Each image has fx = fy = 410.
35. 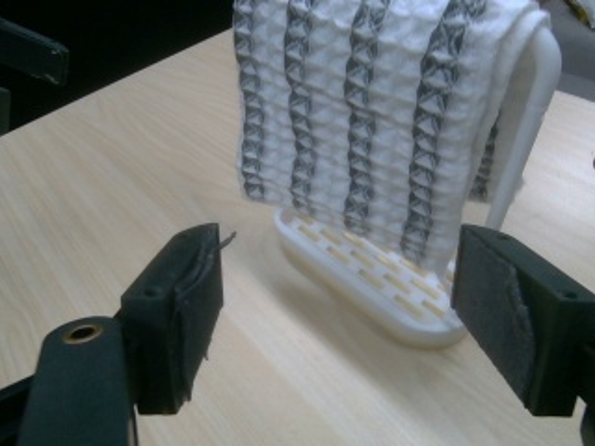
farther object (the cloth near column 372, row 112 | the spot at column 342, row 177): the spot at column 342, row 177
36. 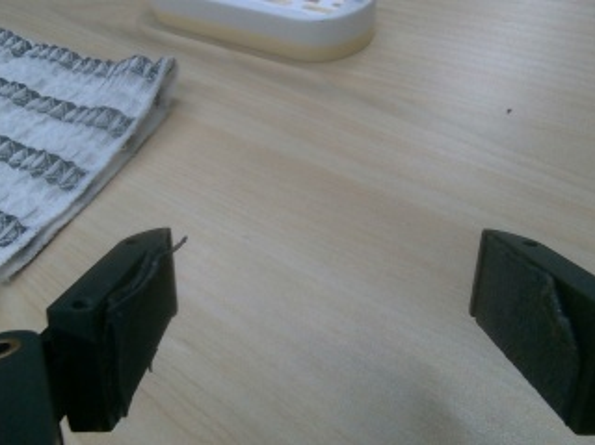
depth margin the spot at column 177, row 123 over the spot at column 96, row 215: 0.033m
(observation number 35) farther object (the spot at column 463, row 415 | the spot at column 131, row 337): the spot at column 463, row 415
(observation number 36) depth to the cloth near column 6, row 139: 0.205m
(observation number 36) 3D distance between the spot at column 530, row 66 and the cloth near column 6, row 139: 0.276m
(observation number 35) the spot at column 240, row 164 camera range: 0.252m
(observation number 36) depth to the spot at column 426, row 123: 0.194m
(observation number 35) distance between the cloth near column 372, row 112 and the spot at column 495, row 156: 0.056m
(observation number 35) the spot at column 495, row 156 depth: 0.170m
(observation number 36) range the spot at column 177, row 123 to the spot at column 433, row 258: 0.144m
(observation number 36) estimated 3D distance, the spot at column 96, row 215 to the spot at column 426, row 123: 0.158m
